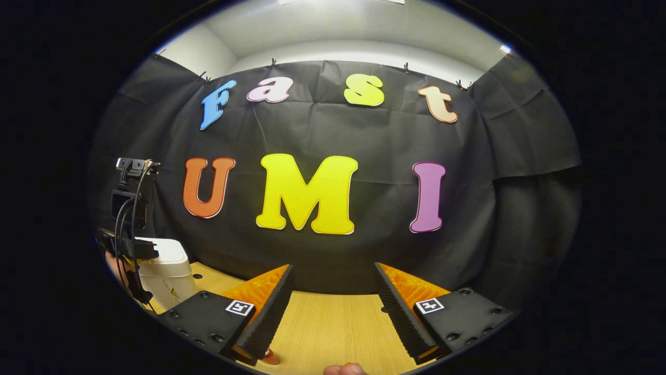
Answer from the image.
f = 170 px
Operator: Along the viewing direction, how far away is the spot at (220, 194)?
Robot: 593 mm
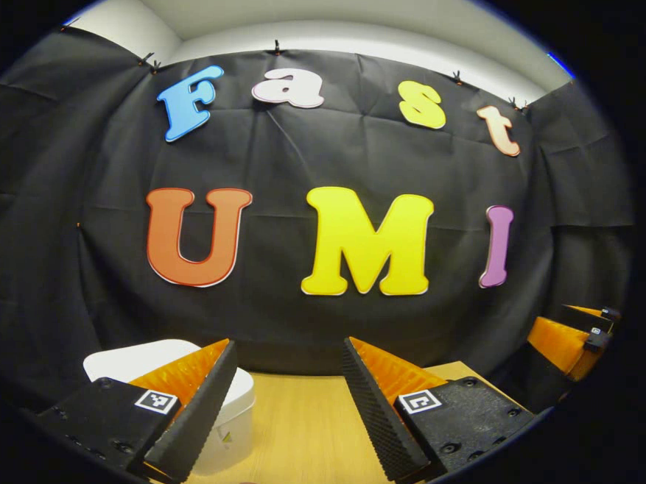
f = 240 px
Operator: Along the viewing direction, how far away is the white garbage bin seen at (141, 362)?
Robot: 217 mm
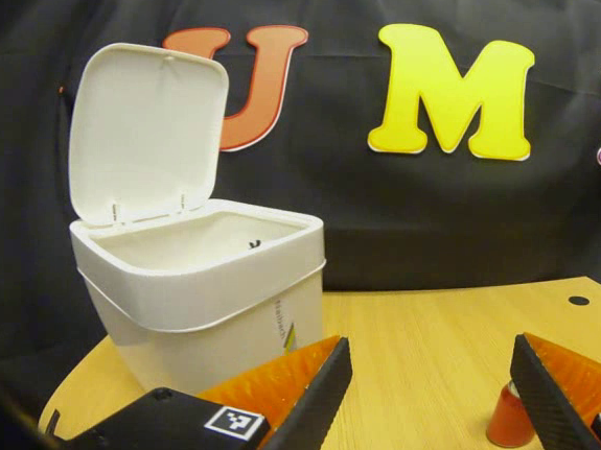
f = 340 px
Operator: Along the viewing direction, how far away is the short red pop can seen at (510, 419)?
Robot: 231 mm
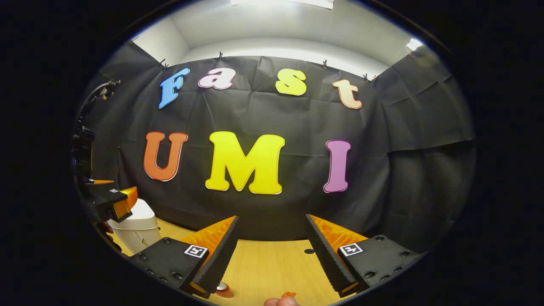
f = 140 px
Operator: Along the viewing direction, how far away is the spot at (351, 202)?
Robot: 682 mm
